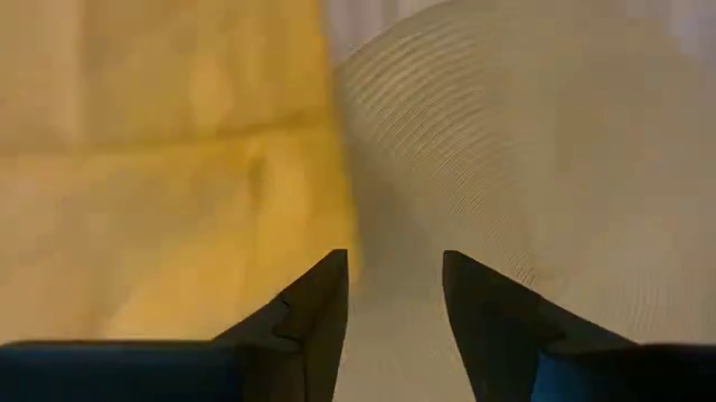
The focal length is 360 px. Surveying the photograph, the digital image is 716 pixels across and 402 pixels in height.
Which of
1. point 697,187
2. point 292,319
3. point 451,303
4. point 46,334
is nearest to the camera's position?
point 292,319

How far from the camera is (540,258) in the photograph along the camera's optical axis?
232mm

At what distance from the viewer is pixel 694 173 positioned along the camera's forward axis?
0.861 ft

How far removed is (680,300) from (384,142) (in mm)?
256

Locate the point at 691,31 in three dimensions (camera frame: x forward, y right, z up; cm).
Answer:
(25.6, 23.6, 12.3)

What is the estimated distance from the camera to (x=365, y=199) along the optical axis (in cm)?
20.0

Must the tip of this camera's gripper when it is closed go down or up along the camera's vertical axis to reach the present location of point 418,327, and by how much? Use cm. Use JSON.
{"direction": "down", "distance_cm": 5.3}

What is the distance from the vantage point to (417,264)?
0.21 metres

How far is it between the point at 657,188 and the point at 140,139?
1.072ft

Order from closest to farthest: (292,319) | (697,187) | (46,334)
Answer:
(292,319) < (46,334) < (697,187)

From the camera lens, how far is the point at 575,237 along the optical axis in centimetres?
23.8

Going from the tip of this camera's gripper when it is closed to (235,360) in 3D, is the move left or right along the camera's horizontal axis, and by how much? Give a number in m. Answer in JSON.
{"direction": "left", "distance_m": 0.022}

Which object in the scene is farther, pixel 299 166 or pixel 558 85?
pixel 558 85

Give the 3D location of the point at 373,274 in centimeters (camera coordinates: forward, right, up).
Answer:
(20.4, 0.7, -3.9)

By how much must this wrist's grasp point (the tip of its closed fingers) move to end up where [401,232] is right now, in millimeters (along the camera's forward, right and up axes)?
(97, 13, 3)

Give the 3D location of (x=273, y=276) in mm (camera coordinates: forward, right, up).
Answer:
(189, -45, -37)

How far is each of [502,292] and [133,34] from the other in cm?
19.0

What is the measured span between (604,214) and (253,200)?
0.748 feet

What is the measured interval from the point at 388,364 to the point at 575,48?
230 mm

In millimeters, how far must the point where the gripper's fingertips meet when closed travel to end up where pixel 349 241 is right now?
91

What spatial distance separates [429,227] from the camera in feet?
0.69

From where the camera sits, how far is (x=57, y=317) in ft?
0.54

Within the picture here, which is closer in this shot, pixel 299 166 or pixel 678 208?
pixel 299 166

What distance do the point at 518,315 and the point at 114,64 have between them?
0.639 feet

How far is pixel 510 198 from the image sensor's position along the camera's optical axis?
0.22m

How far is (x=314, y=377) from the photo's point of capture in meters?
0.06

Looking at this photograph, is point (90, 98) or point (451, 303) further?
point (90, 98)
